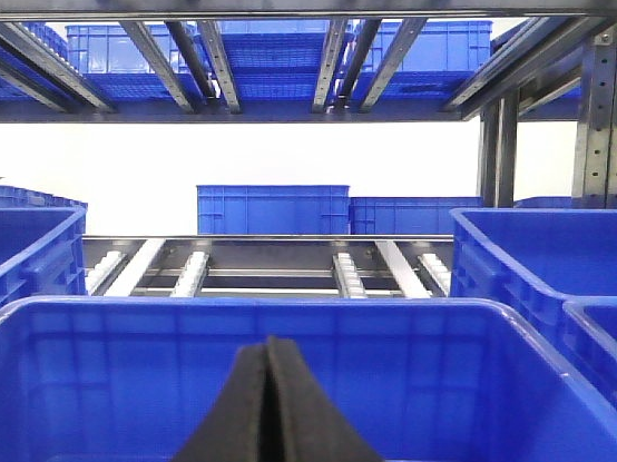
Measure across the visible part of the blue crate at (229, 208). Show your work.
Actual span ≈ 36.5 cm
Opposite edges: (198, 209), (347, 210)
Apparent span = √((347 - 198)² + (210 - 209)²) = 149 px
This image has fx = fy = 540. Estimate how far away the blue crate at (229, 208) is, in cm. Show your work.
Distance from the camera = focal length · actual span / apparent span = 540 · 36.5 / 149 = 132.3 cm
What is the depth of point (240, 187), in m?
1.325
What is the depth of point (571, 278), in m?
0.731
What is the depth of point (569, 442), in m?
0.337
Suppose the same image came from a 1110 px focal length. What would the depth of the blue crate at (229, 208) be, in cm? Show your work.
Distance from the camera = focal length · actual span / apparent span = 1110 · 36.5 / 149 = 271.9 cm
